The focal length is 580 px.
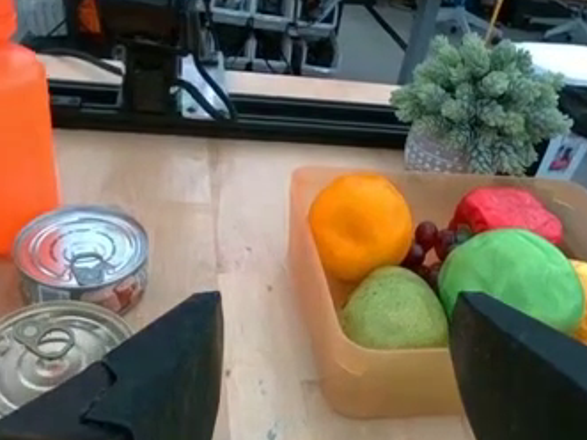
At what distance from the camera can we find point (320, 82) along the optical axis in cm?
73.8

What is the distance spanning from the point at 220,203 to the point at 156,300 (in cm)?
13.2

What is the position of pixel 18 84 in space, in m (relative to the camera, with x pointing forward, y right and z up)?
(0.340, -0.165, 0.081)

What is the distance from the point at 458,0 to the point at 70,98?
368.3 cm

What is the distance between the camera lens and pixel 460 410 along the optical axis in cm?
35.0

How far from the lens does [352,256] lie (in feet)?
1.22

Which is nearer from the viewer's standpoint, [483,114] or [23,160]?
[23,160]

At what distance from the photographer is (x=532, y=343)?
0.08 metres

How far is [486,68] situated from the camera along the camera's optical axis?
1.659ft

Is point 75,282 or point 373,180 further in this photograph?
point 373,180

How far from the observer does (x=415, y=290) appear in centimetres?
33.5

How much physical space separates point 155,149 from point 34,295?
242 millimetres

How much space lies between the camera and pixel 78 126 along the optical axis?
0.57m

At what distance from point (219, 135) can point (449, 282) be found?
332mm

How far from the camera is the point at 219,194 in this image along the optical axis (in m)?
0.52

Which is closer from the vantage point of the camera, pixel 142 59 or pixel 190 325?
pixel 190 325

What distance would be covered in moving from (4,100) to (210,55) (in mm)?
398

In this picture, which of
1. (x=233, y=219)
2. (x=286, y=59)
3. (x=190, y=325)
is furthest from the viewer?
(x=286, y=59)

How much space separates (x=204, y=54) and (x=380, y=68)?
262.8 cm

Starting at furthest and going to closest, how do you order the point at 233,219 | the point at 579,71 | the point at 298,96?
the point at 579,71, the point at 298,96, the point at 233,219

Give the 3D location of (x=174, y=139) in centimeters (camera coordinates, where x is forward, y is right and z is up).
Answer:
(58.3, -12.1, 8.2)

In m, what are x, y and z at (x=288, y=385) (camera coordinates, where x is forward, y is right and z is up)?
(0.354, -0.004, -0.102)

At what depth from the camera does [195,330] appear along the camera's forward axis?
8.6cm
